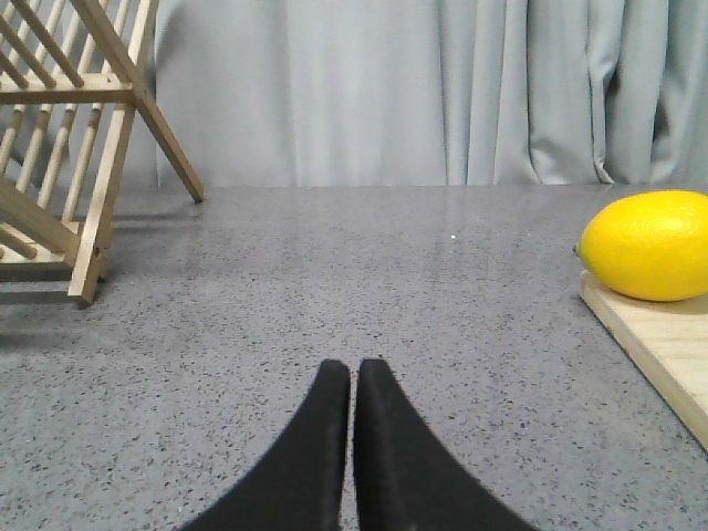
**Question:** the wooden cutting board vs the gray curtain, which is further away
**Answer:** the gray curtain

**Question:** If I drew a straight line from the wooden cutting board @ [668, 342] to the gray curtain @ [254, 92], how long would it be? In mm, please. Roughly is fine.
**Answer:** approximately 518 mm

